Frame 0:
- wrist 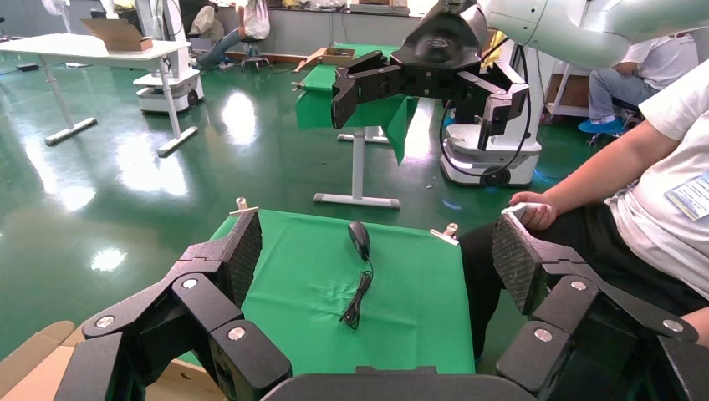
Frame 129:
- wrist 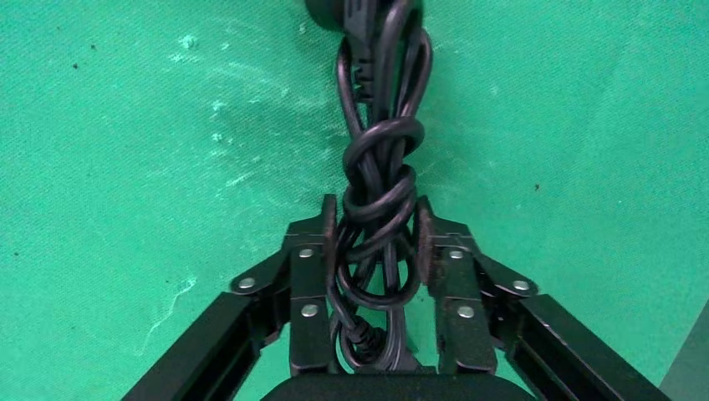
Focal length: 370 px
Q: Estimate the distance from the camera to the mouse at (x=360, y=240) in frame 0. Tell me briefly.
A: Close to 0.813m.
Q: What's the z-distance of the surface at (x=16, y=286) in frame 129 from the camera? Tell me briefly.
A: The camera is 0.186m from the surface at (x=16, y=286) in frame 129.
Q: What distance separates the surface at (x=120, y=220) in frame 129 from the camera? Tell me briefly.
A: Close to 0.177m.
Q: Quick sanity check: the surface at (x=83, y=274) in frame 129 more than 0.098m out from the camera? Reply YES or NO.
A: YES.
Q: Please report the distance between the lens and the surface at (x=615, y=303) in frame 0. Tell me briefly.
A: 0.100m, roughly.
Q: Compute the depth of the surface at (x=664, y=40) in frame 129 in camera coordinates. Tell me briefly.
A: 0.168m or so.
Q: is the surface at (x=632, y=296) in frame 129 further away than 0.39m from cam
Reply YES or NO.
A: NO.
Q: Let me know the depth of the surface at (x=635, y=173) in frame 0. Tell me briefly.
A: Close to 0.647m.
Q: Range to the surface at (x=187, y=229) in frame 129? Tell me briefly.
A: That's 0.181m.
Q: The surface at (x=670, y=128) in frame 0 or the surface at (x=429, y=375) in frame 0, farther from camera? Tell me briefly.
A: The farther one is the surface at (x=670, y=128) in frame 0.
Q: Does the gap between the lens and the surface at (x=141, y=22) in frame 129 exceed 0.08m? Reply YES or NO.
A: YES.
